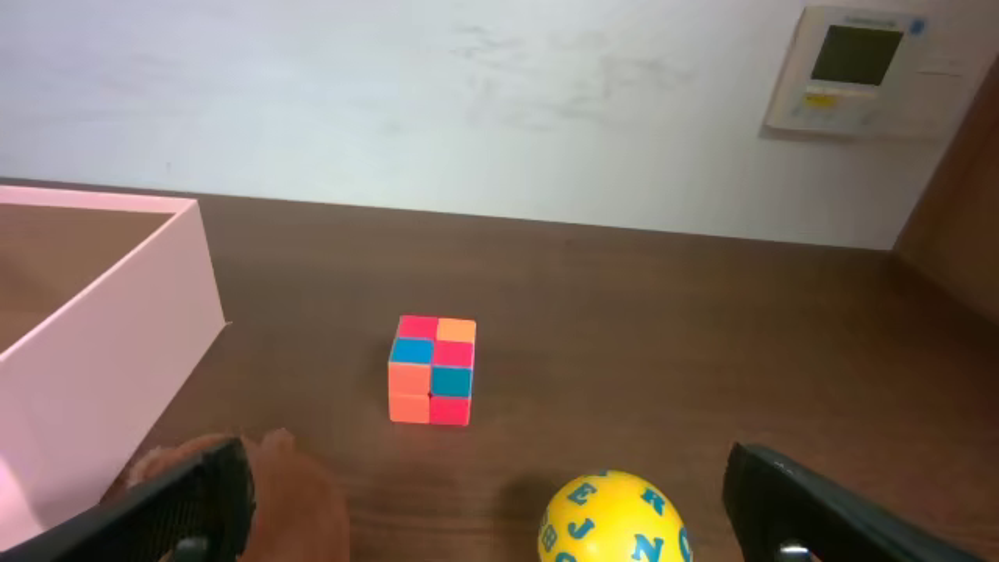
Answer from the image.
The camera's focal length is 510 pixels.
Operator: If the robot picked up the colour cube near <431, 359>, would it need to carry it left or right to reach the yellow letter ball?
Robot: right
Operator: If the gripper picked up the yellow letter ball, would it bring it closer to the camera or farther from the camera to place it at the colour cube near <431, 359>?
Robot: farther
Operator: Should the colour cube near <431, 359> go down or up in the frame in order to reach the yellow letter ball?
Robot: down
